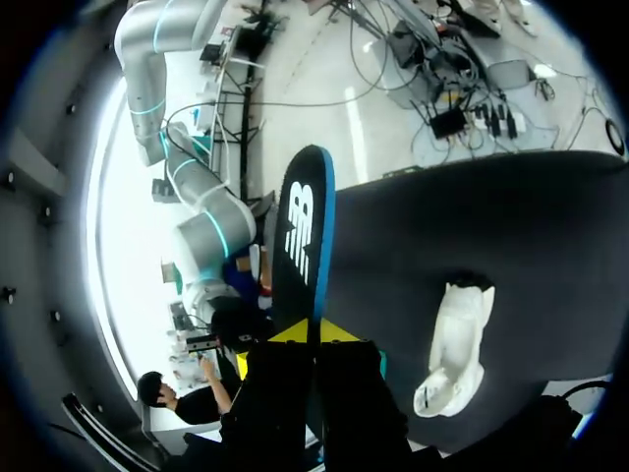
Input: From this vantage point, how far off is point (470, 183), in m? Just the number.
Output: 0.27
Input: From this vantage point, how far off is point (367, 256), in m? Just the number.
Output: 0.47
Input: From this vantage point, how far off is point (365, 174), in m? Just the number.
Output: 1.37
